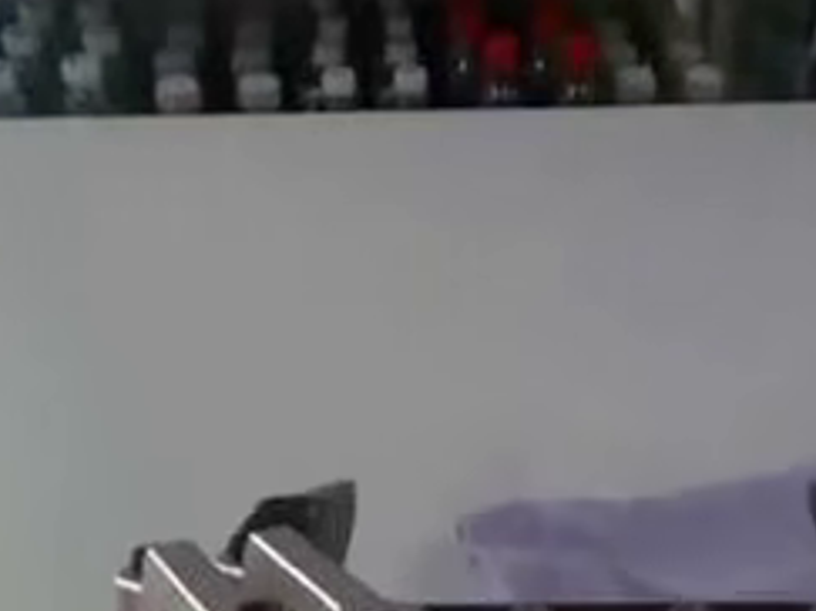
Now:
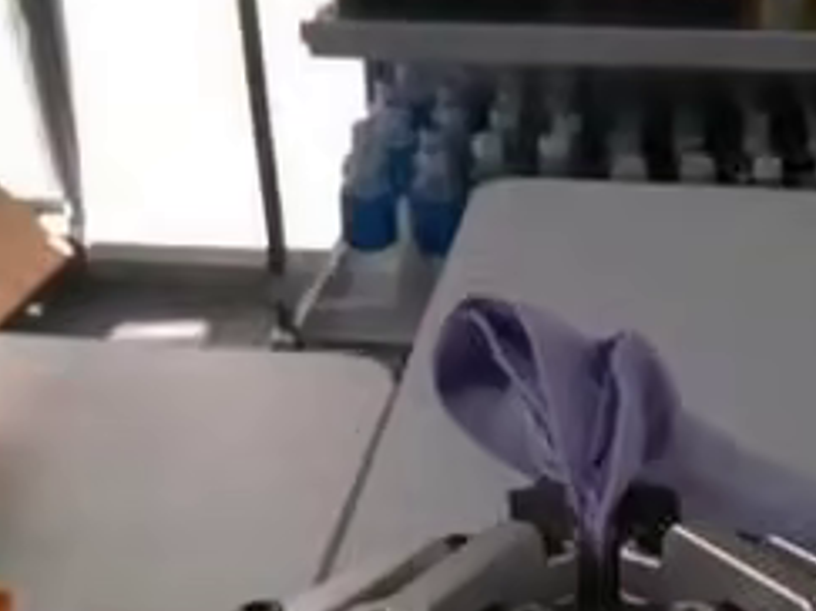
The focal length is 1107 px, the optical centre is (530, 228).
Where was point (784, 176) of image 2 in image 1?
[359, 92]
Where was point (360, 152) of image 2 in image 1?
out of view
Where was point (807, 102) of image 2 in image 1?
[388, 4]
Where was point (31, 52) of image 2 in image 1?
out of view
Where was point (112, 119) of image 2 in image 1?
out of view
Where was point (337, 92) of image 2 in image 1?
out of view
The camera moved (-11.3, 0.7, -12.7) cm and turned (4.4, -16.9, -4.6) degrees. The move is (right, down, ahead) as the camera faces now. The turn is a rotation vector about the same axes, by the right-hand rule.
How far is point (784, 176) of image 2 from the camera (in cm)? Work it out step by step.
In image 1: (359, 92)
Lens distortion: small
Corrected for the turn = (359, 92) rotated by (-4.4, 16.9, 4.6) degrees = (696, 178)
Shift in x = 696 - 784 = -88 px
Pixels from centre = 696 - 530 = 166 px
Depth = (focal length * move right - pixels from centre * move ahead) / shift = (1107 * (-11.3) - 166 * (-12.7)) / (-88) = (-12509.1 - (-2108.2)) / (-88) = -10400.9 / (-88) = 118.2 cm
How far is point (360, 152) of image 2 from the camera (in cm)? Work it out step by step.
In image 1: out of view, so can't triangulate
Depth ≈ 125.1 cm
